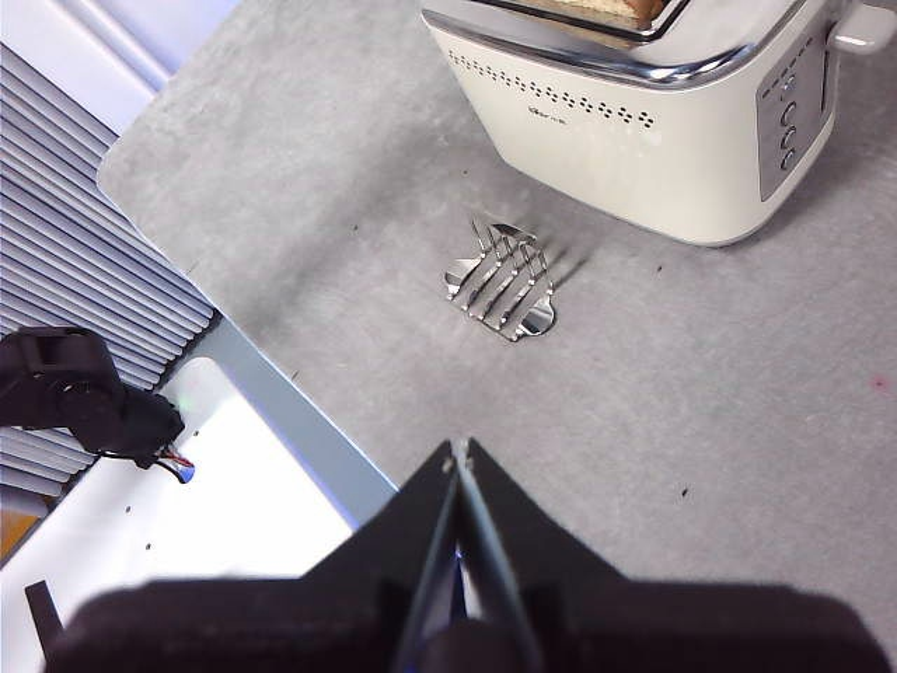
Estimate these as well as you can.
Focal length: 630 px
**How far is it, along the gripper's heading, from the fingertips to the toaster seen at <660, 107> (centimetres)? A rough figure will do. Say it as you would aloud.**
twenty-five centimetres

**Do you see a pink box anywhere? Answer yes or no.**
no

